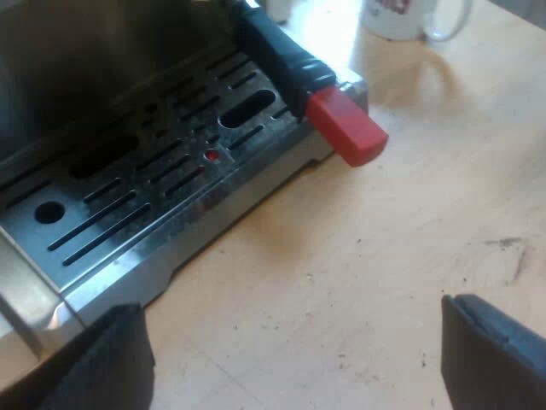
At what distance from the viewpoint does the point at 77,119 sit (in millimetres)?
386

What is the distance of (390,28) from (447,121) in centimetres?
13.1

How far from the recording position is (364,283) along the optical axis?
0.39 metres

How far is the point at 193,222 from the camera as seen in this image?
35.1 cm

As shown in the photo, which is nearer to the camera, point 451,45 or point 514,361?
point 514,361

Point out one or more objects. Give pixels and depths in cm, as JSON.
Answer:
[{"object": "table", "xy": [384, 282], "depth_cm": 39.2}]

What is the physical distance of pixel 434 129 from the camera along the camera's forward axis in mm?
495

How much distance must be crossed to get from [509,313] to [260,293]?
0.18m

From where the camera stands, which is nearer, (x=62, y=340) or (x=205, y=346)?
(x=62, y=340)

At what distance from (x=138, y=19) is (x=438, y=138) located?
28.2 centimetres

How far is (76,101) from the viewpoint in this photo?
37.6cm

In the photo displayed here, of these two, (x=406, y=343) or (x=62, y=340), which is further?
(x=406, y=343)

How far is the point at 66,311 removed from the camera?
304mm

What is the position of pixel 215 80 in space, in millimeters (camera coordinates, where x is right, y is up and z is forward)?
(-53, 112, 423)

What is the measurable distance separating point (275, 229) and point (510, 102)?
29.1 cm

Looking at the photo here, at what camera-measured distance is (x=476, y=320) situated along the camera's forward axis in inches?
3.92

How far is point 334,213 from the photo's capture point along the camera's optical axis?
16.79 inches

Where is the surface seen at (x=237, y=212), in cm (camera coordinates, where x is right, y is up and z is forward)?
(-3.2, 0.4, 38.5)
